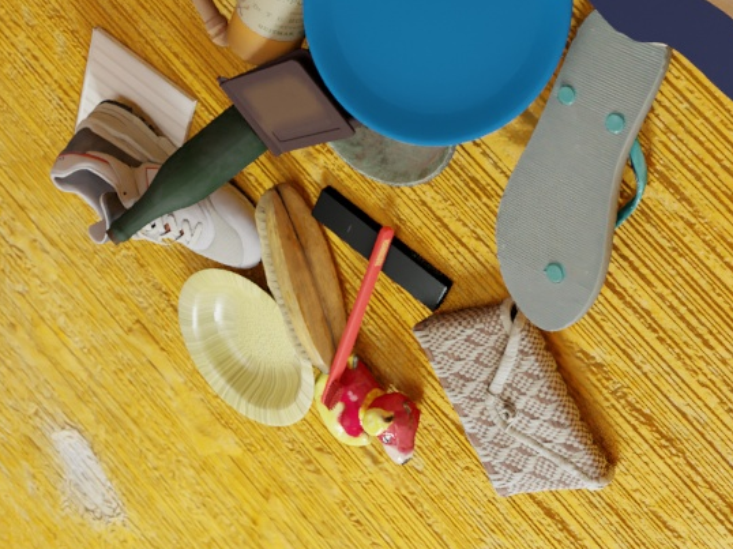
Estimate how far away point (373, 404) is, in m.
1.192
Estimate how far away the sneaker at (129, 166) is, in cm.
125.0
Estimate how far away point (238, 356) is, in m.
1.291
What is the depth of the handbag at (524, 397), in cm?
110.1
